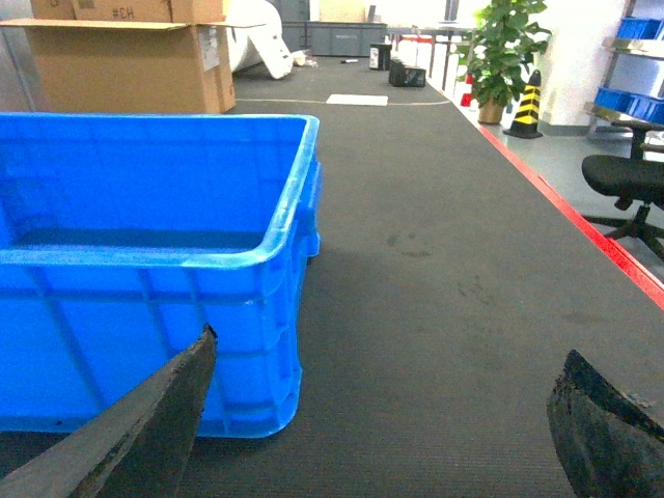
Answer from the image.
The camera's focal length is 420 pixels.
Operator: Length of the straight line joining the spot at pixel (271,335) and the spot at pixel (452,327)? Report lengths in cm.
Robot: 23.0 cm
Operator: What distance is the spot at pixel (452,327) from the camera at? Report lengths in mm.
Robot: 435 mm
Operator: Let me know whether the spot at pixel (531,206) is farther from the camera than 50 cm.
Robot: Yes
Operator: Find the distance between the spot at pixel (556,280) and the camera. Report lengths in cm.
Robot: 51.4 cm
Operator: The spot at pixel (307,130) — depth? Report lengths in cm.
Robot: 45.1 cm
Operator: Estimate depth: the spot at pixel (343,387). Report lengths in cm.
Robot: 36.5 cm
